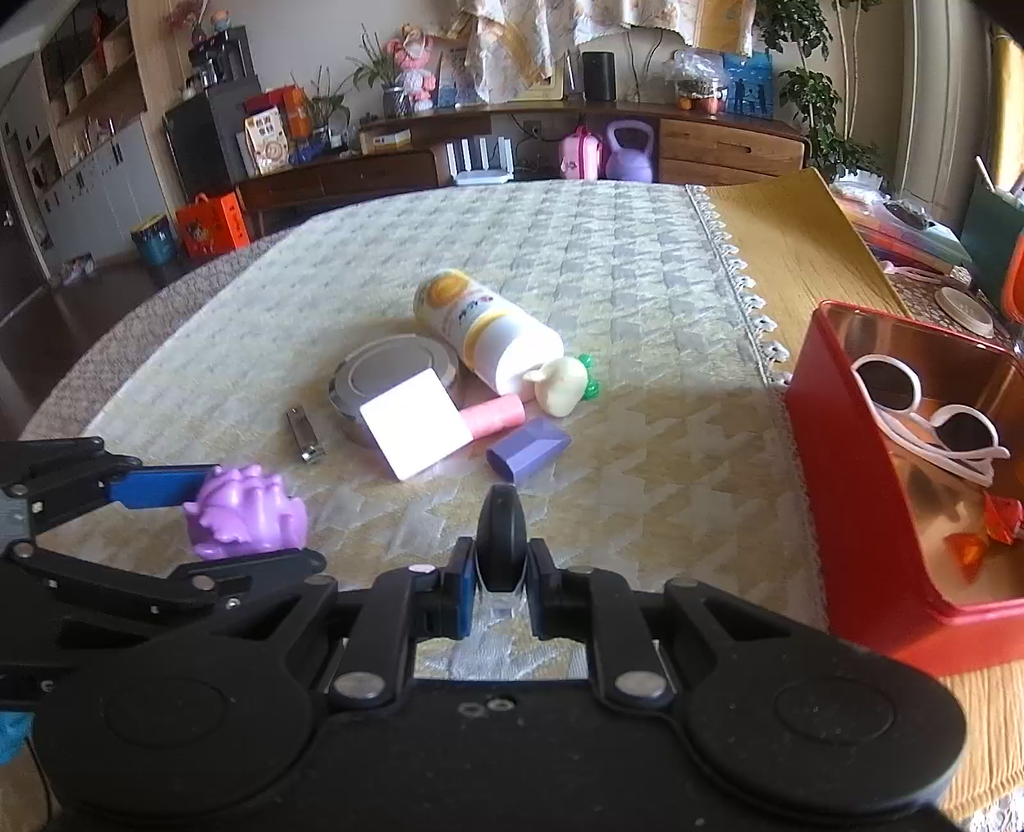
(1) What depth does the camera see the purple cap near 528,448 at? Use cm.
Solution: 22.1 centimeters
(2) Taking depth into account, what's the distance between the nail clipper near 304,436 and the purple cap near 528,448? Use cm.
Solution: 12.9 centimeters
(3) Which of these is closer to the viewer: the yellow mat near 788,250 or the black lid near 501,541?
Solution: the black lid
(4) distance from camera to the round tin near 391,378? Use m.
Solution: 0.251 meters
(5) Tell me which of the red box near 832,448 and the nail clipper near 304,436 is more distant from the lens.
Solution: the nail clipper
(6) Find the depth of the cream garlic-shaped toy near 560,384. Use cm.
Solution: 23.7 centimeters
